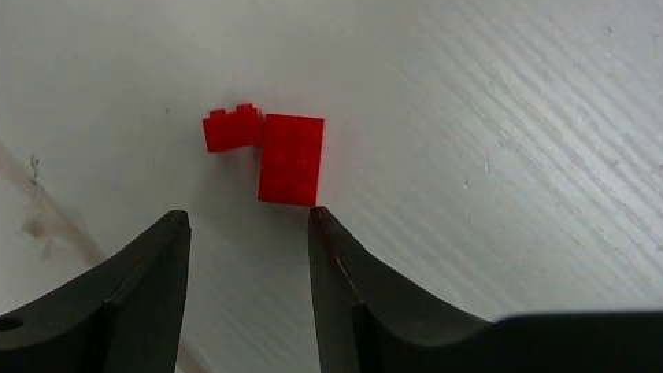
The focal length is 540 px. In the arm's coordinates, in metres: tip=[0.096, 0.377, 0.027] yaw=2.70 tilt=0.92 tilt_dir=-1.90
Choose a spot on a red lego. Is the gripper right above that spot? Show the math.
Red lego: pixel (293, 139)
Spot straight below the gripper: (252, 218)
Offset right in the image ≈ 0.013 m
Offset up in the image ≈ 0.022 m
Image right, in the arm's axes = (cos(yaw), sin(yaw)) = (cos(2.70), sin(2.70)) = (-0.904, 0.427)
Image up, in the arm's axes = (-sin(yaw), cos(yaw)) = (-0.427, -0.904)
Move = offset right × image right + offset up × image up = 0.013 × (-0.904, 0.427) + 0.022 × (-0.427, -0.904) = (-0.021, -0.014) m
New position = tip + move = (0.096, 0.377) + (-0.021, -0.014) = (0.075, 0.363) m
Distance to move = √((-0.021)² + (-0.014)²) = 0.025 m
Lined up (within 0.02 m)? 0.025 ≥ 0.02, so no
